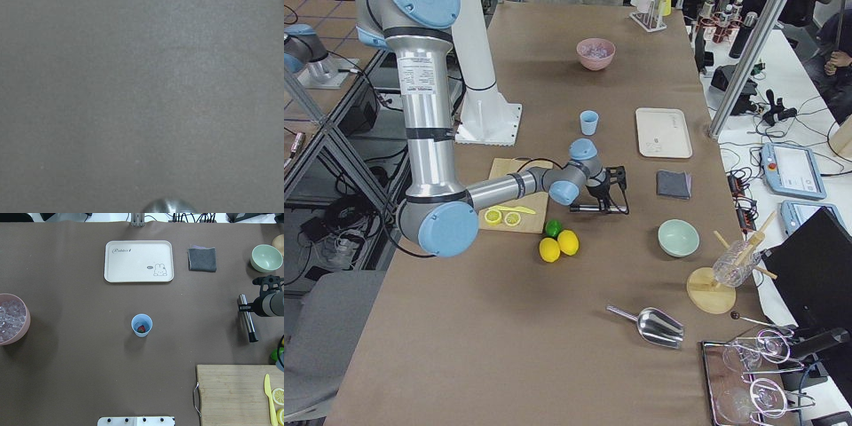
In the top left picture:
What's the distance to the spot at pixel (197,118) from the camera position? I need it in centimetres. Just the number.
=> 20.2
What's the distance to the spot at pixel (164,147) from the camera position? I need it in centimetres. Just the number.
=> 19.6
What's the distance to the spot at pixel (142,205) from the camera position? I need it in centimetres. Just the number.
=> 18.5
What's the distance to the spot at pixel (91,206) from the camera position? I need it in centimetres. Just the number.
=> 18.5
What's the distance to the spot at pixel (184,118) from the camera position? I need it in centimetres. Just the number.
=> 20.2
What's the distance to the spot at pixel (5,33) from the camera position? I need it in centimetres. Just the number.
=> 22.0
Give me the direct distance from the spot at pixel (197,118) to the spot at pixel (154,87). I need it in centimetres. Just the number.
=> 2.5
